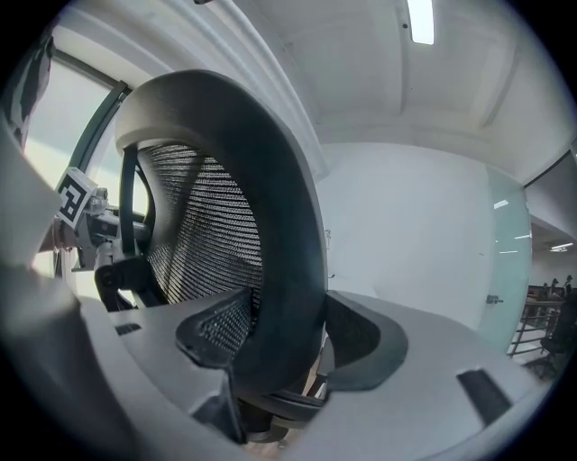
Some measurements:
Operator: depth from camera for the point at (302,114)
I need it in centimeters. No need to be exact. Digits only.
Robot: 82
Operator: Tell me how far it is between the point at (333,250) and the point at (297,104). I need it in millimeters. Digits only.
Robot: 1299
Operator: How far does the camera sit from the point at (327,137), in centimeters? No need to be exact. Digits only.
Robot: 181
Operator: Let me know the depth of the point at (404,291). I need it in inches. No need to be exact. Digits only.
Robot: 37
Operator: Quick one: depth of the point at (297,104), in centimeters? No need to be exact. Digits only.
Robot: 75
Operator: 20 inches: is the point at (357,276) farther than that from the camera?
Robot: Yes
